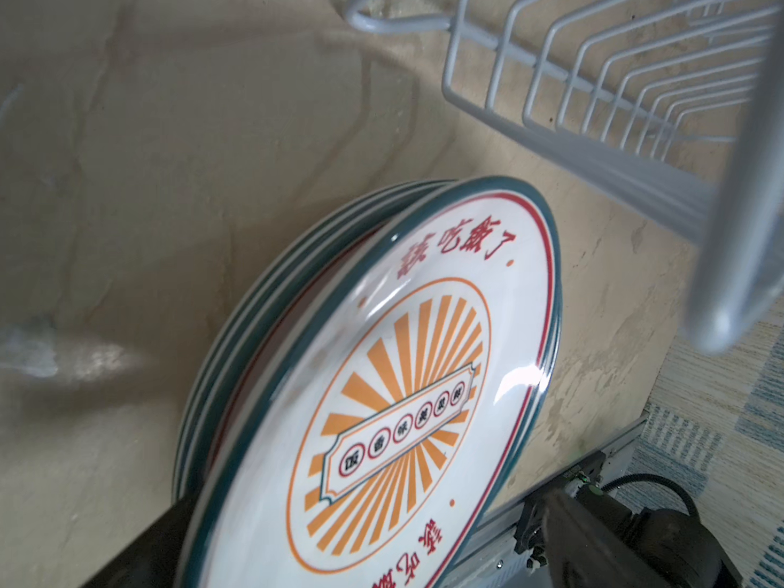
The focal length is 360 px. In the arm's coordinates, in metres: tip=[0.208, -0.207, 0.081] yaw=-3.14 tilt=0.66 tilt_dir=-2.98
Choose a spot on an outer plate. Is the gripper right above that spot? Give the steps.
Outer plate: pixel (308, 257)
Spot straight below the gripper: (318, 446)
Gap right in the picture ≈ 0.003 m
Gap up in the picture ≈ 0.058 m
Picture right, in the arm's axes = (cos(yaw), sin(yaw)) = (cos(-3.14), sin(-3.14)) = (-1.000, -0.002)
Picture up, in the arm's axes = (-sin(yaw), cos(yaw)) = (0.002, -1.000)
Move = gap right · picture right + gap up · picture up = 0.003 · (-1.000, -0.002) + 0.058 · (0.002, -1.000) = (-0.003, -0.058) m
New position = tip + move = (0.208, -0.207) + (-0.003, -0.058) = (0.205, -0.265) m
Distance to move = √((-0.003)² + (-0.058)²) = 0.058 m
Lined up (within 0.02 m)? 0.058 ≥ 0.02, so no
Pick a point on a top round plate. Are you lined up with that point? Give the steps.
Top round plate: pixel (390, 408)
Spot straight below the gripper: (318, 446)
Gap right in the picture ≈ 0.035 m
Gap up in the picture ≈ -0.004 m
Picture right, in the arm's axes = (cos(yaw), sin(yaw)) = (cos(-3.14), sin(-3.14)) = (-1.000, -0.002)
Picture up, in the arm's axes = (-sin(yaw), cos(yaw)) = (0.002, -1.000)
Move = gap right · picture right + gap up · picture up = 0.035 · (-1.000, -0.002) + (-0.004) · (0.002, -1.000) = (-0.035, 0.004) m
New position = tip + move = (0.208, -0.207) + (-0.035, 0.004) = (0.173, -0.203) m
Distance to move = √((-0.035)² + 0.004²) = 0.035 m
Lined up (within 0.02 m)? 0.035 ≥ 0.02, so no
